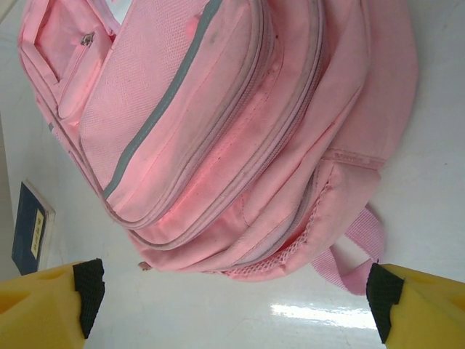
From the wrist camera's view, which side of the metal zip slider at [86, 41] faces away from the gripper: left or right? left
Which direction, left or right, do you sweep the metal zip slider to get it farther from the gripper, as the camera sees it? left
